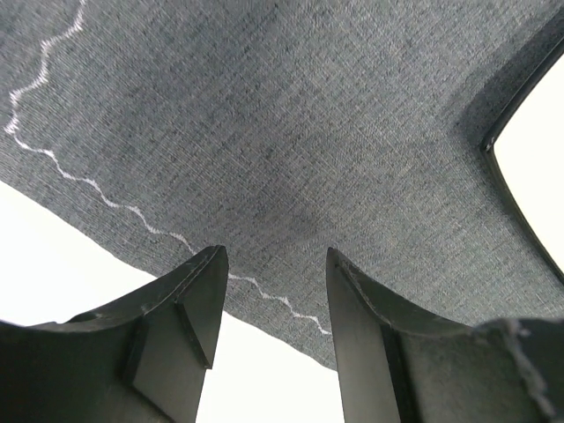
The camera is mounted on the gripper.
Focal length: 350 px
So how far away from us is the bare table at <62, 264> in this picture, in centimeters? That's 15.2 centimeters.
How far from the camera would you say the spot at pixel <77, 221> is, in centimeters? Close to 14.5 centimeters.
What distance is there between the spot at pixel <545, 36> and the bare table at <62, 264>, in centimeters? Close to 23.1 centimeters.
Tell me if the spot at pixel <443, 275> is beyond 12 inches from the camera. no
